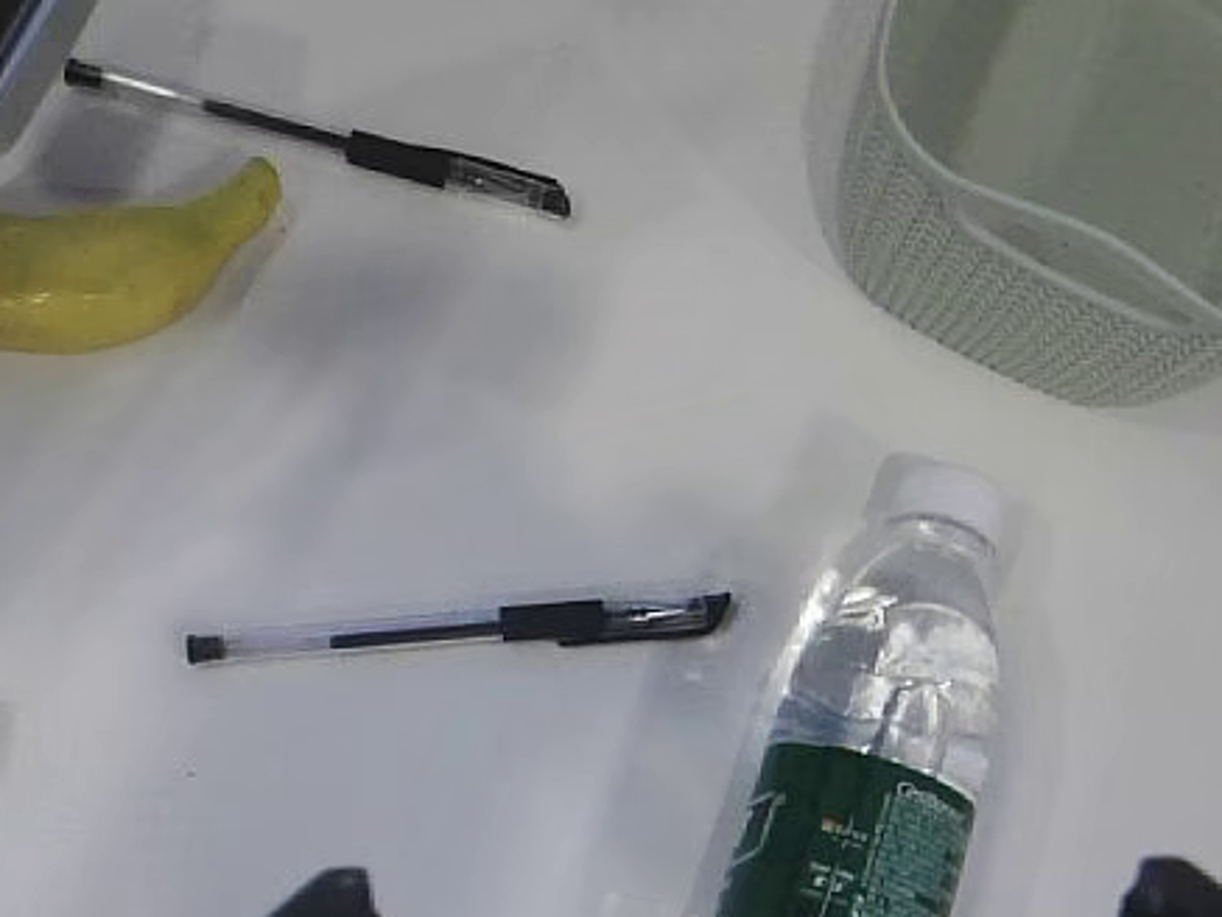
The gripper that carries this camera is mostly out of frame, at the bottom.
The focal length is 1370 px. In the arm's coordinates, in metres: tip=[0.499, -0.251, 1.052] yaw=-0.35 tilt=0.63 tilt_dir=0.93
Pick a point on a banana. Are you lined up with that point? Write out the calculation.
Banana: at (99, 278)
Spot straight below the gripper: (528, 874)
Gap right in the picture ≈ -0.116 m
Gap up in the picture ≈ 0.159 m
Picture right, in the arm's axes = (cos(yaw), sin(yaw)) = (cos(-0.35), sin(-0.35)) = (0.939, -0.343)
Picture up, in the arm's axes = (-sin(yaw), cos(yaw)) = (0.343, 0.939)
Move = gap right × picture right + gap up × picture up = -0.116 × (0.939, -0.343) + 0.159 × (0.343, 0.939) = (-0.054, 0.189) m
New position = tip + move = (0.499, -0.251) + (-0.054, 0.189) = (0.445, -0.062) m
Length of the move = √((-0.054)² + 0.189²) = 0.197 m
Lined up (within 0.02 m)? 0.197 ≥ 0.02, so no
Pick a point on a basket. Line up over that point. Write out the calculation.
Basket: at (1105, 194)
Spot straight below the gripper: (528, 874)
Gap right in the picture ≈ 0.198 m
Gap up in the picture ≈ 0.232 m
Picture right, in the arm's axes = (cos(yaw), sin(yaw)) = (cos(-0.35), sin(-0.35)) = (0.939, -0.343)
Picture up, in the arm's axes = (-sin(yaw), cos(yaw)) = (0.343, 0.939)
Move = gap right × picture right + gap up × picture up = 0.198 × (0.939, -0.343) + 0.232 × (0.343, 0.939) = (0.265, 0.150) m
New position = tip + move = (0.499, -0.251) + (0.265, 0.150) = (0.764, -0.101) m
Length of the move = √(0.265² + 0.150²) = 0.305 m
Lined up before moving (within 0.02 m)? 0.305 ≥ 0.02, so no
